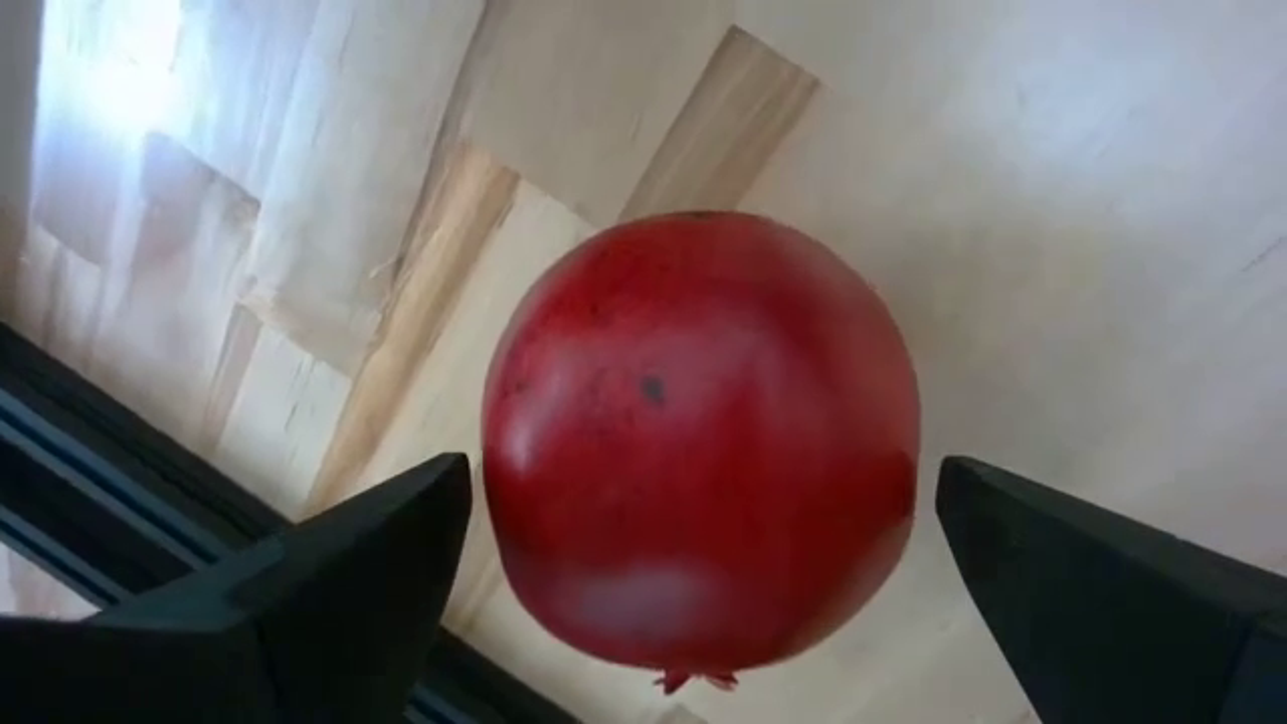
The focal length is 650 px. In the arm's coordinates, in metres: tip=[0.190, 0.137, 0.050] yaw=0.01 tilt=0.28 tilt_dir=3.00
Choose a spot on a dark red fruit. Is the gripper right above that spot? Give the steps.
Dark red fruit: pixel (698, 403)
Where the gripper would land: (709, 481)
Offset right in the picture ≈ 0.001 m
Offset up in the picture ≈ 0.021 m
Picture right, in the arm's axes = (cos(yaw), sin(yaw)) = (cos(0.01), sin(0.01)) = (1.000, 0.010)
Picture up, in the arm's axes = (-sin(yaw), cos(yaw)) = (-0.010, 1.000)
Move = offset right × picture right + offset up × picture up = 0.001 × (1.000, 0.010) + 0.021 × (-0.010, 1.000) = (0.001, 0.021) m
New position = tip + move = (0.190, 0.137) + (0.001, 0.021) = (0.191, 0.158) m
Distance to move = √(0.001² + 0.021²) = 0.021 m
Lined up (within 0.02 m)? 0.021 ≥ 0.02, so no
